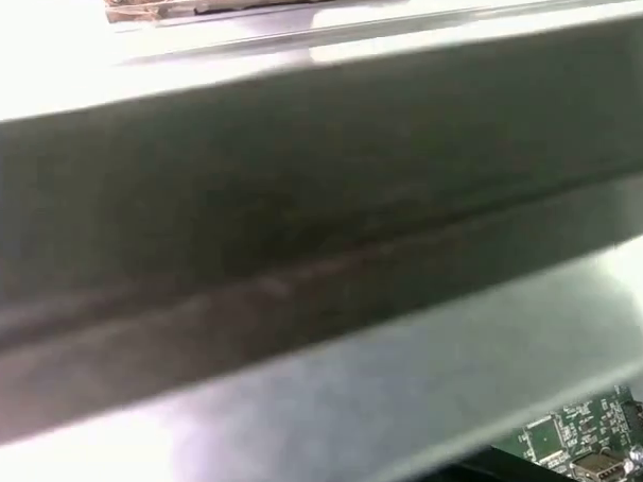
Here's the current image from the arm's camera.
closer to camera: the point at <591, 408> or the point at <394, 14>? point at <591, 408>
Need to know if the point at <71, 63> is further from the camera than the point at <465, 6>. (yes/no) no
does the point at <93, 2> sit further than 90 millimeters away from the lens
(yes/no) yes
How far off is the point at <230, 56> from whoever took this picture, in millimetres? Just the number. 208
So how far is the point at <11, 50> from the point at <93, 2>, in millimetres? Just the number. 42
